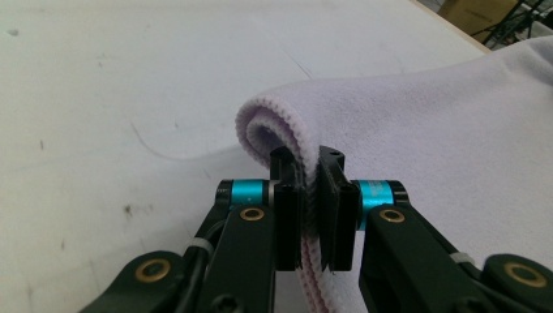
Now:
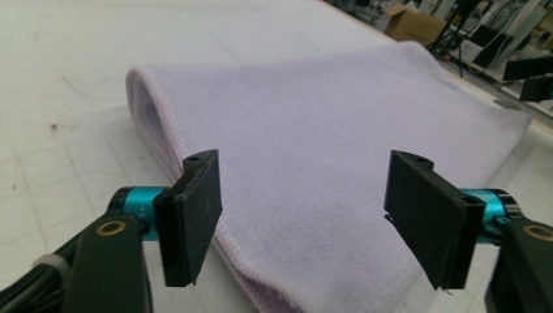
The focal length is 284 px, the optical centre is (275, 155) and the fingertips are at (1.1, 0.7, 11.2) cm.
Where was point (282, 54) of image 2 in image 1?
[366, 75]
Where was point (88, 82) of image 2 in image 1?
[159, 133]
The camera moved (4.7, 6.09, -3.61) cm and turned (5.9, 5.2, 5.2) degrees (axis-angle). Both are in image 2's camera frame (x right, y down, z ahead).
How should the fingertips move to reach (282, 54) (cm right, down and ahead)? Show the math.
Match in image 1: (366, 75)
Lens distortion: small
Without the rotation = (366, 75) rotated by (-5.9, -5.2, -5.2) degrees = (331, 101)
Disparity in x = 331 − 282 = 49 px
Pixels from centre = 331 − 275 = 56 px
Depth = (focal length × move right − pixels from centre × move ahead) ÷ disparity = (284 × 4.7 − 56 × (-3.61)) ÷ 49 = (1334.8 − (-202.16)) ÷ 49 = 1536.96 ÷ 49 = 31.4 cm
Right of the camera = (x − centre x) × depth ÷ focal length = (282 − 275) × 31.4 ÷ 284 = 0.8 cm
Down from the camera = (y − centre y) × depth ÷ focal length = (54 − 155) × 31.4 ÷ 284 = -11.2 cm
From the fingertips = (right, down, depth) − fingertips = (0.8, -11.2, 31.4) − (1.1, 0.7, 11.2) = (-0.3, -11.9, 20.2) cm
Is that point where the fingertips would close? no
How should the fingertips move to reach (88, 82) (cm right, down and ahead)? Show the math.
Match in image 1: (159, 133)
Lens distortion: small
Without the rotation = (159, 133) rotated by (-5.9, -5.2, -5.2) degrees = (128, 174)
Disparity in y = 174 − 82 = 92 px
Pixels from centre = 174 − 155 = 19 px
Depth = (focal length × move down − pixels from centre × move ahead) ÷ disparity = (284 × 6.09 − 19 × (-3.61)) ÷ 92 = (1729.56 − (-68.59)) ÷ 92 = 1798.15 ÷ 92 = 19.5 cm
Right of the camera ≈ -13.0 cm
Down from the camera ≈ -5.1 cm
From the fingertips = (right, down, depth) − fingertips = (-13.0, -5.1, 19.5) − (1.1, 0.7, 11.2) = (-14.1, -5.8, 8.3) cm
Is that point where the fingertips would close? no
